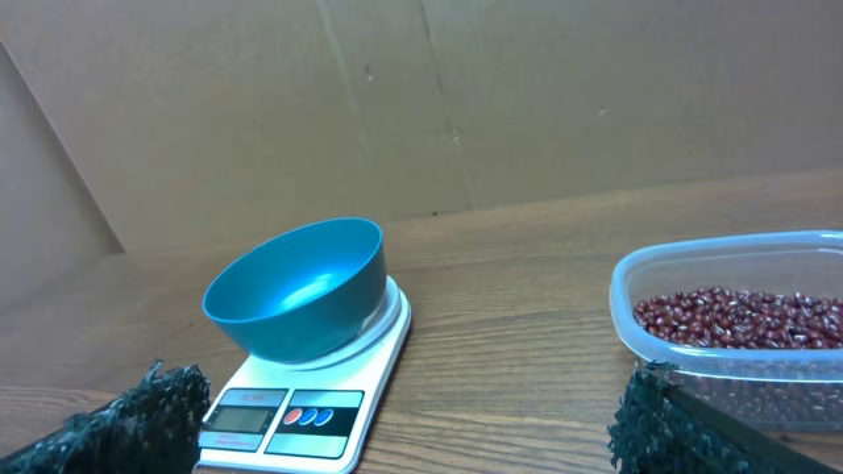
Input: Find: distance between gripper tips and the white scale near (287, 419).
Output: 11.1 inches
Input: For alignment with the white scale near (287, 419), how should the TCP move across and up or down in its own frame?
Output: 4.1 inches to the left, then 7.8 inches down
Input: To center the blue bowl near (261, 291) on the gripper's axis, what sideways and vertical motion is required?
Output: 6.4 inches to the left, then 6.5 inches down
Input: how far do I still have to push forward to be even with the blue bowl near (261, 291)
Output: 11.9 inches
